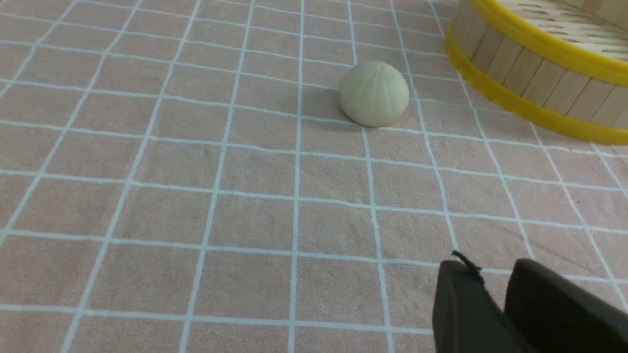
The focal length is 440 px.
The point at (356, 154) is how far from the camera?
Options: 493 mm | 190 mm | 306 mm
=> 306 mm
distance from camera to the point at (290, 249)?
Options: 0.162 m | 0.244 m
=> 0.244 m
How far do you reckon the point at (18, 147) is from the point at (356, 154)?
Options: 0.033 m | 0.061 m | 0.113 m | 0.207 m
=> 0.207 m
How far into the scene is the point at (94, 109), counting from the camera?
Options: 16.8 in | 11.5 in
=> 11.5 in
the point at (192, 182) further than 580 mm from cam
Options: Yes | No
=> No
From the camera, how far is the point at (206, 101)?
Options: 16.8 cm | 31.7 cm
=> 31.7 cm
